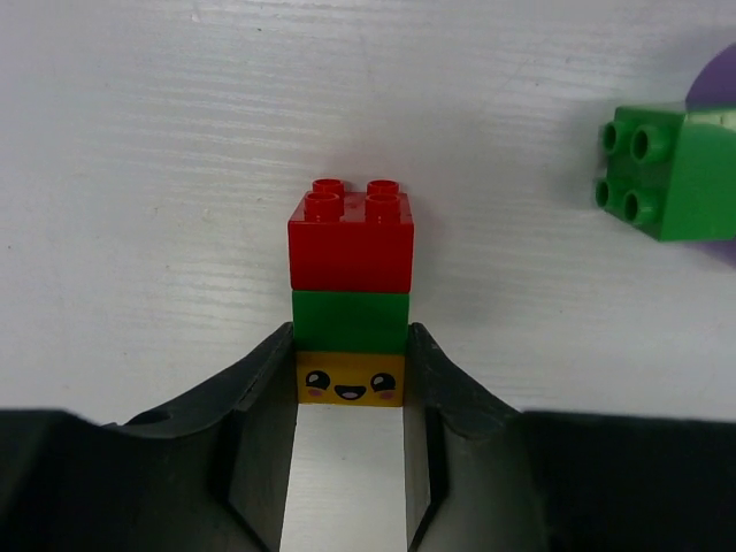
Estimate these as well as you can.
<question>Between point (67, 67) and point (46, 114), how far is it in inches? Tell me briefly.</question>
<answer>Just about 0.6in.</answer>
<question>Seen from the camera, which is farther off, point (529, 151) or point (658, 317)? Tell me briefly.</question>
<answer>Farther: point (658, 317)</answer>
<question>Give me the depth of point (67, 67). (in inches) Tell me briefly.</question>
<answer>About 5.0in.</answer>
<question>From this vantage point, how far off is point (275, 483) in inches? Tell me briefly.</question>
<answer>The camera is 4.2in from point (275, 483).</answer>
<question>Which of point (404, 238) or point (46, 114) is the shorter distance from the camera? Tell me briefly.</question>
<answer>Point (404, 238) is the nearer one.</answer>
